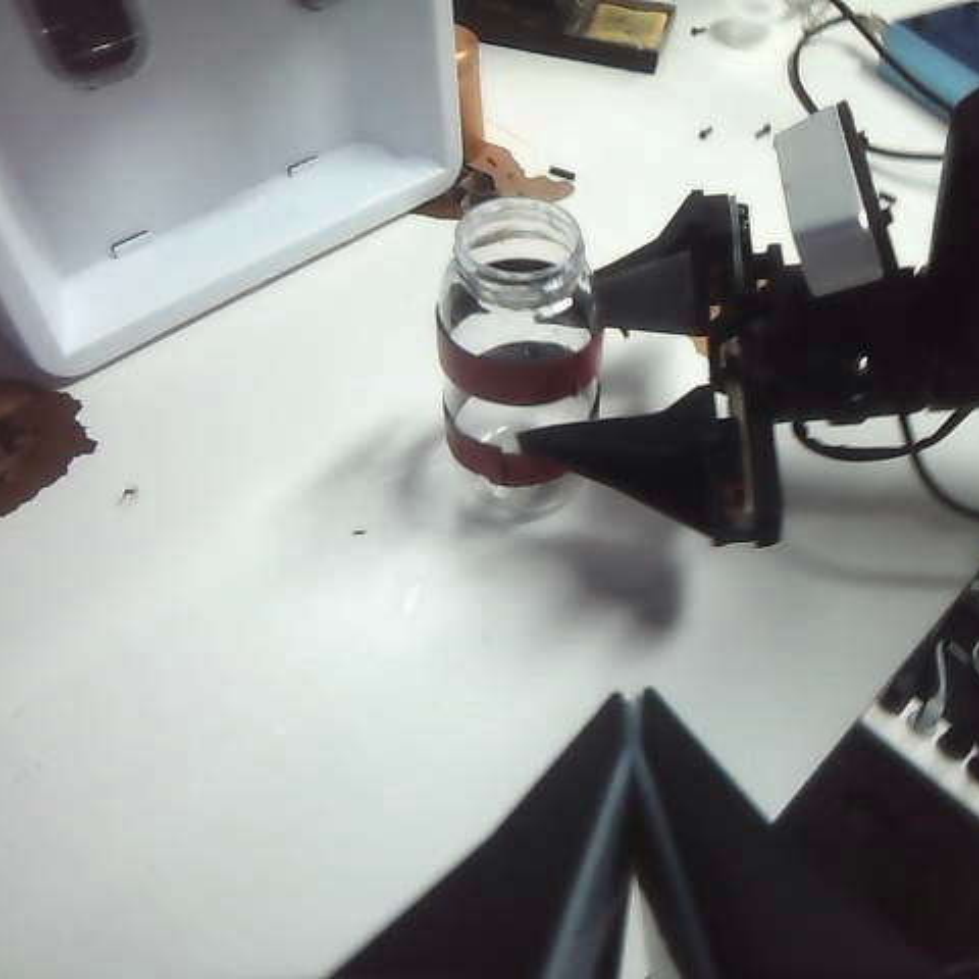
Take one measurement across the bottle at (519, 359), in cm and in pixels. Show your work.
Real span ≈ 5.9 cm
Edges: (441, 359), (600, 359)
Apparent span = 600 − 441 = 159 px
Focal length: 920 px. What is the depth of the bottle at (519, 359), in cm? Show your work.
Distance = focal length × real span ÷ apparent span = 920 × 5.9 ÷ 159 = 34.1 cm
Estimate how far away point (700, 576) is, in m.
0.40
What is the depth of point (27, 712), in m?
0.34
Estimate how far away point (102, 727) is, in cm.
33.8
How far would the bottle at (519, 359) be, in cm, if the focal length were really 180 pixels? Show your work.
Distance = focal length × real span ÷ apparent span = 180 × 5.9 ÷ 159 = 6.7 cm
